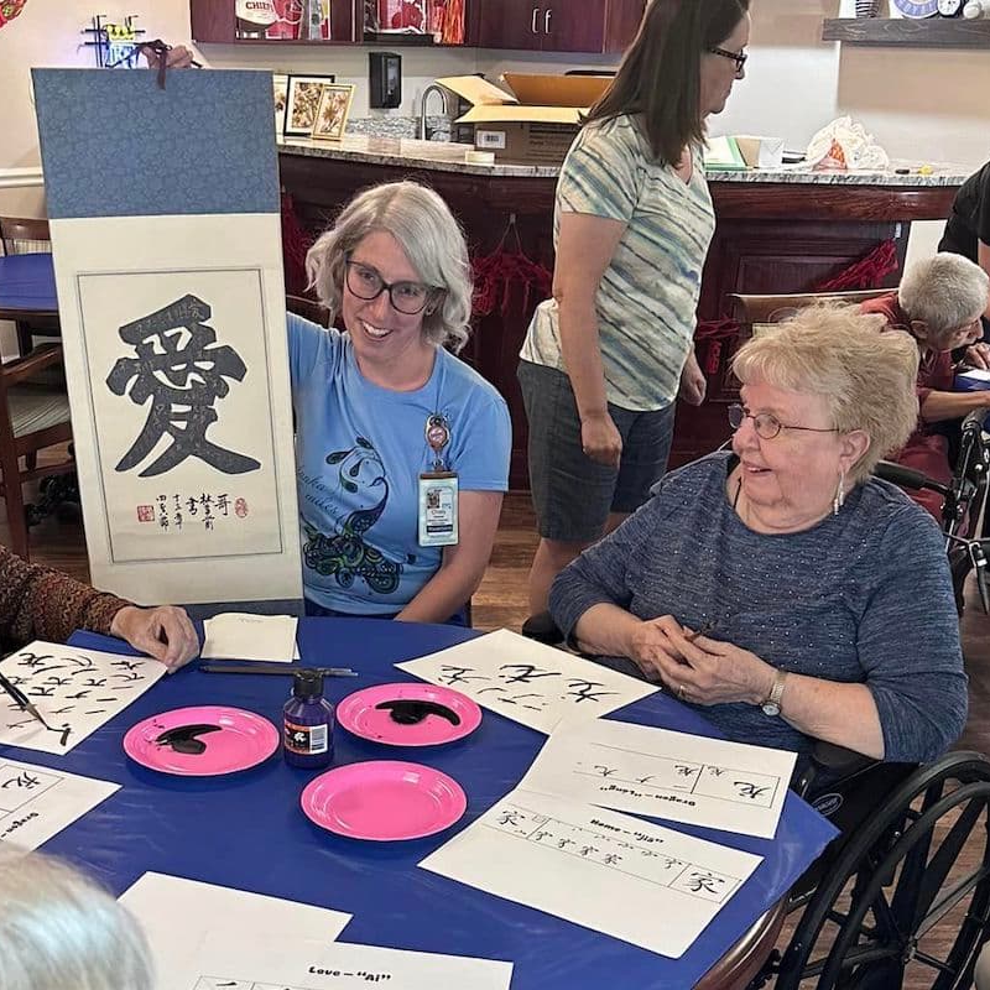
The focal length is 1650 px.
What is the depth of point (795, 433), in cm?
174.5
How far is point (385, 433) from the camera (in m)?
1.985
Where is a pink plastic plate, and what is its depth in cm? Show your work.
Position in the image: (383, 801)
Endpoints: (300, 801), (465, 802)
Size in the image = √((465 − 300)² + (802 − 801)²) = 165 px
Actual size ≈ 14.9 cm
Distance from the camera = focal length × actual size / size in the image = 1650 × 14.9 / 165 = 149.0 cm
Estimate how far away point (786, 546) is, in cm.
176.6
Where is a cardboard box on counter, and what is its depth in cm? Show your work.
Position in the image: (527, 113)
Endpoints: (456, 120), (597, 102)
Size in the image = √((597 − 456)² + (120 − 102)²) = 142 px
Actual size ≈ 30.6 cm
Distance from the camera = focal length × actual size / size in the image = 1650 × 30.6 / 142 = 355.6 cm
